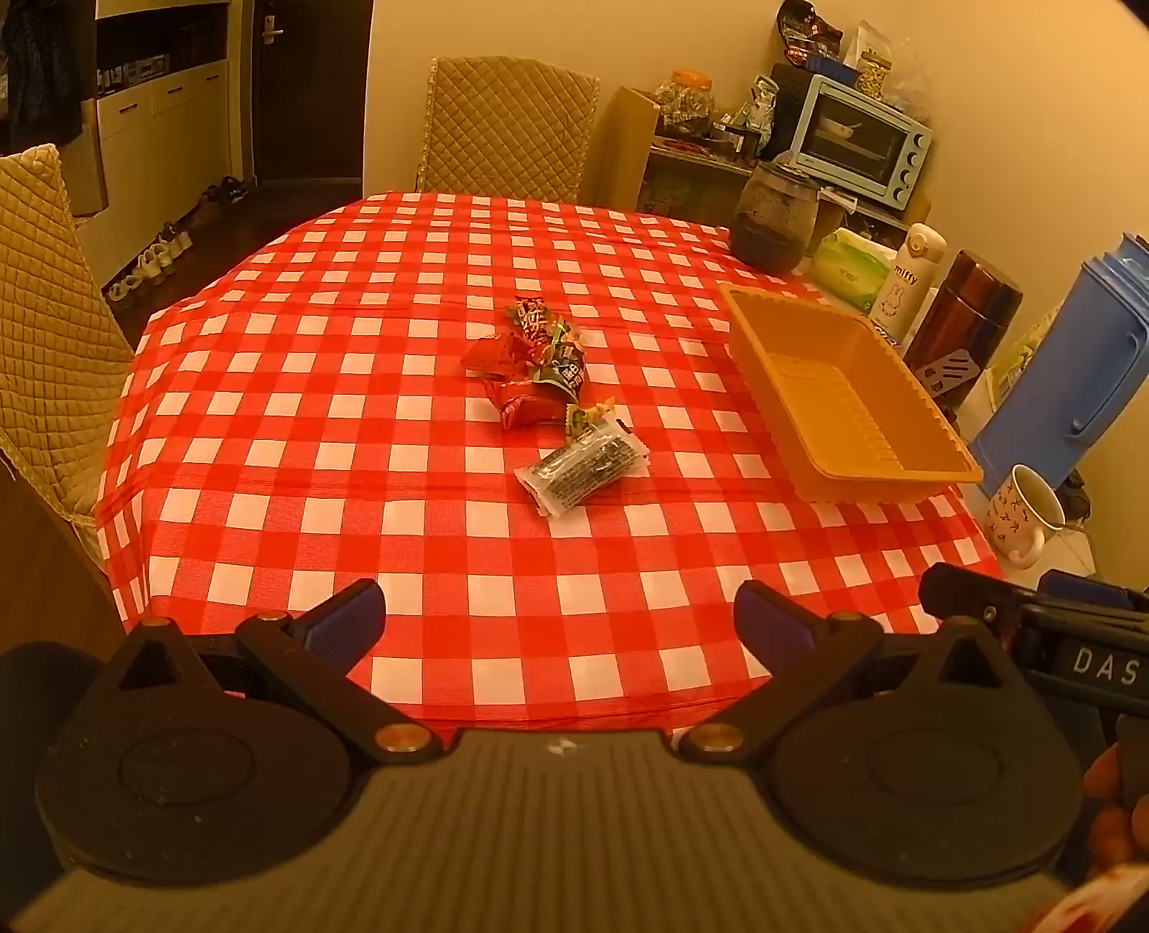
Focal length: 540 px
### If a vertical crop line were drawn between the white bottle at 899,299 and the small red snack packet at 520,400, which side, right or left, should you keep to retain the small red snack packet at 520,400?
left

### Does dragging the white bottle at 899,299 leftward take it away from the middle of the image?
no

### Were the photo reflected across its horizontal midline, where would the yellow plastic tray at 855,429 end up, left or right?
right

